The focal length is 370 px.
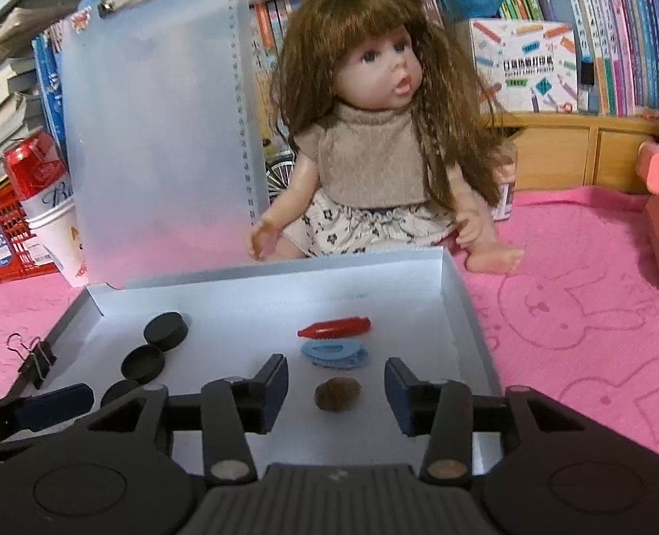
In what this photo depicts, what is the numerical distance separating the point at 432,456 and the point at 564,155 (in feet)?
1.213

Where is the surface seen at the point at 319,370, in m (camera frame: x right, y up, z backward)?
(-0.006, -0.059, -0.206)

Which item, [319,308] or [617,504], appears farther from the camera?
[319,308]

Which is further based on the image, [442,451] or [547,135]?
[547,135]

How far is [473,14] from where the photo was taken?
0.885ft

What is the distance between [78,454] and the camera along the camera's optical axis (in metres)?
0.051

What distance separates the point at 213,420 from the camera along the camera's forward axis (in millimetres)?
71

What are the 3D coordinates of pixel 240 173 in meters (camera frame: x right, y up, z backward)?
(-0.075, 0.079, -0.302)

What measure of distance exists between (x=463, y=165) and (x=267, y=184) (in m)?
0.159

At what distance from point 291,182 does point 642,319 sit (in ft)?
0.960

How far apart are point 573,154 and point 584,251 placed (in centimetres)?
12.4

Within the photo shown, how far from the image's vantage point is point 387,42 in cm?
21.4

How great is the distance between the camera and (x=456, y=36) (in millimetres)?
296

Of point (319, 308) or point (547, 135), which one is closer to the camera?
point (319, 308)

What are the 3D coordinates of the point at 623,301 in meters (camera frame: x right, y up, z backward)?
(0.209, -0.024, -0.202)

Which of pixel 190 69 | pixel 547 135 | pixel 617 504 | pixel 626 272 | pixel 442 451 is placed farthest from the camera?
pixel 547 135

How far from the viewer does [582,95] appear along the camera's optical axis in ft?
0.931

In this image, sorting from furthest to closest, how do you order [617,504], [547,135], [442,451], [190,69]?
1. [547,135]
2. [190,69]
3. [442,451]
4. [617,504]

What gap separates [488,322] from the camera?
0.717 ft

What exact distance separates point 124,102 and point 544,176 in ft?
1.411

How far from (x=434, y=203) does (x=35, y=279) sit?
1.687 ft

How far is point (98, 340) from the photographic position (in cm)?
25.8

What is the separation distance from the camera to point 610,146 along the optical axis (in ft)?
0.965
